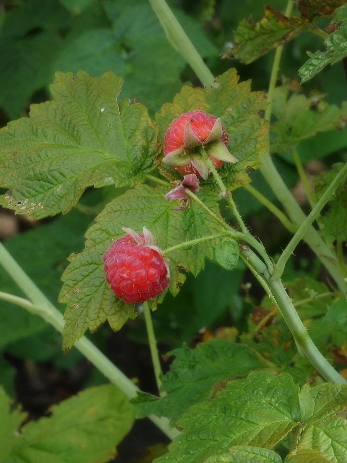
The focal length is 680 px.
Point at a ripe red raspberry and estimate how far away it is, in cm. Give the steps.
Location: (136, 267)
Edges: (125, 229), (145, 300)
Span in the image = √((145 - 125)² + (300 - 229)²) = 74 px
Actual span ≈ 2.0 cm
Depth = focal length × actual span / span in the image = 680 × 2.0 / 74 = 18.4 cm
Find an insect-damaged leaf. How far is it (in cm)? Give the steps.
Location: (107, 230)
Edges: (63, 332), (208, 190)
Span in the image = √((208 - 63)² + (332 - 190)²) = 203 px
Actual span ≈ 5.6 cm
Depth = focal length × actual span / span in the image = 680 × 5.6 / 203 = 18.8 cm
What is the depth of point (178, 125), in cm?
18.9
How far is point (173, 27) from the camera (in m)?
0.23
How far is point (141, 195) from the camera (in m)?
0.19
